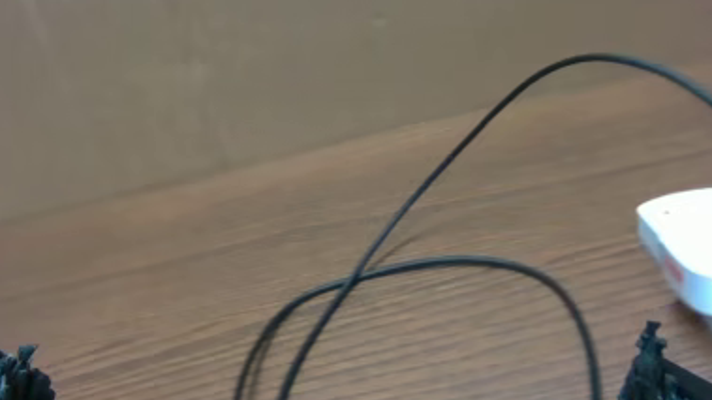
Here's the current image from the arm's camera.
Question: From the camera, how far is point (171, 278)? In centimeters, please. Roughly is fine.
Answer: 49

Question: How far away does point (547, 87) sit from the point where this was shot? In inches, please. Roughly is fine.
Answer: 24

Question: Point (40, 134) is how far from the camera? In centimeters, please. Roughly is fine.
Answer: 64

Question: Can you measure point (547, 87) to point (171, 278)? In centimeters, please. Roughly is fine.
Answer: 40

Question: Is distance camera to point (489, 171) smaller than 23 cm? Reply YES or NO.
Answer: NO

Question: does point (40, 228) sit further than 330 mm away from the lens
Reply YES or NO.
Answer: YES

